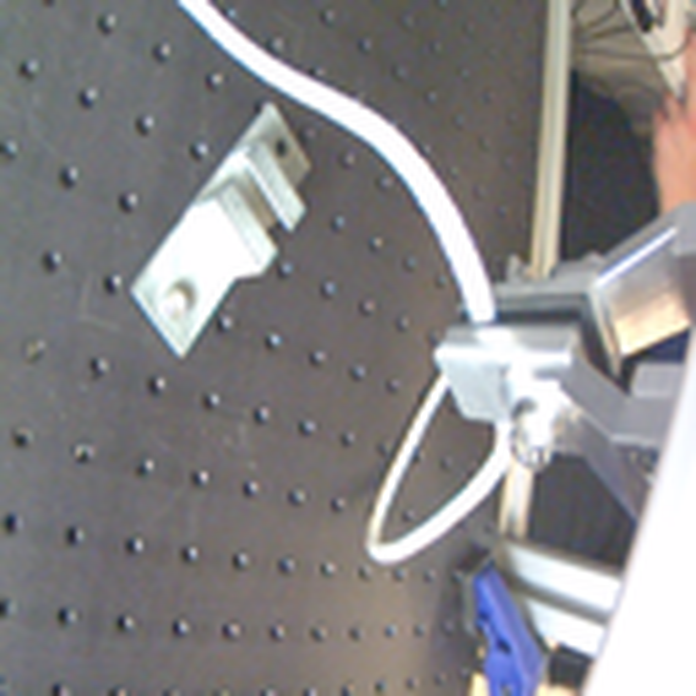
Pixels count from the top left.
Does the camera see the spot at (508, 165) at a greater distance than the spot at (312, 149)? Reply YES or NO.
=> YES
Quick one: depth of the spot at (513, 541)?
=> about 0.344 meters
How much deeper does the spot at (551, 486) sit in the image than the spot at (133, 367)?
=> about 0.180 meters
Need depth of the spot at (214, 89) from the camera.
=> about 0.233 meters
Tell me the distance from the viewpoint to the spot at (198, 301).
=> about 0.227 meters
